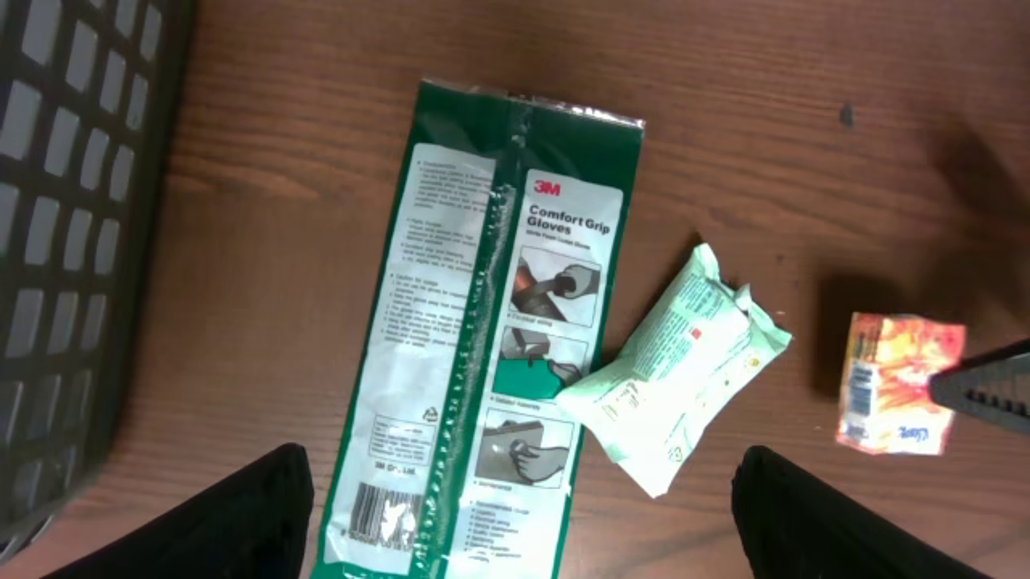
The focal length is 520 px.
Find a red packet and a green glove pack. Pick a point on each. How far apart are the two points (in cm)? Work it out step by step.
Red packet: pixel (903, 346), depth ≈ 27.2 cm
Green glove pack: pixel (448, 504), depth ≈ 28.2 cm
Gap across the image ≈ 25.6 cm
Depth gap = 28.2 − 27.2 = 1.0 cm
Distance = √(gap across the image² + depth gap²) = √(25.6² + 1.0²) = 25.6 cm
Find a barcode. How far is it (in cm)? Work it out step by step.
Location: (383, 513)
Edges: (351, 510), (416, 524)
Size in pixels = √((416 − 351)² + (524 − 510)²) = 66 px
Physical size ≈ 3.5 cm
Distance = focal length × physical size ÷ size in pixels = 520 × 3.5 ÷ 66 = 27.6 cm
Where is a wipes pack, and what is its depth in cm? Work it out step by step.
Location: (705, 340)
Edges: (606, 449), (748, 296)
Size in pixels = √((748 − 606)² + (449 − 296)²) = 209 px
Physical size ≈ 12.2 cm
Distance = focal length × physical size ÷ size in pixels = 520 × 12.2 ÷ 209 = 30.4 cm
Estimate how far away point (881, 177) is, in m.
0.34
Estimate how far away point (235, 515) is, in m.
0.08
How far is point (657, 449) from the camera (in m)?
0.29
